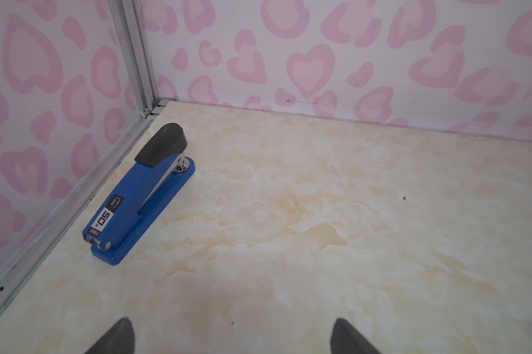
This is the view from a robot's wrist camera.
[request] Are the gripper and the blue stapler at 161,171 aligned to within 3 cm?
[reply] No
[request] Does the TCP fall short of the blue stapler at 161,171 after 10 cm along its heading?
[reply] Yes
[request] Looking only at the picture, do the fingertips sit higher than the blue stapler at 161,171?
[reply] No
